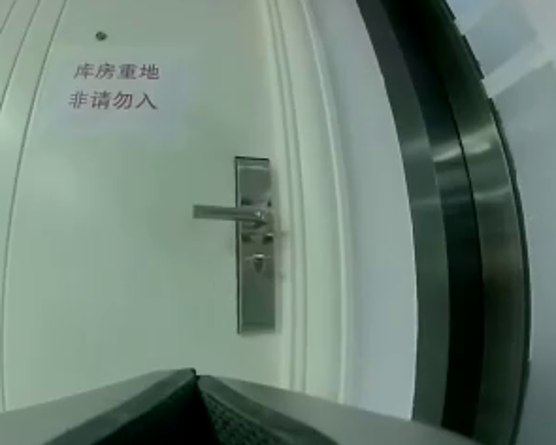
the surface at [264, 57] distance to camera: 639 mm.
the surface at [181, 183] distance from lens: 512 mm.
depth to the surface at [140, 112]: 510 mm.
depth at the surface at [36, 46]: 450 mm.
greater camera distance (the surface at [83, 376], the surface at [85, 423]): The surface at [83, 376].
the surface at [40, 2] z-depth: 469 mm.
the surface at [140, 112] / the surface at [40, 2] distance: 483 mm.
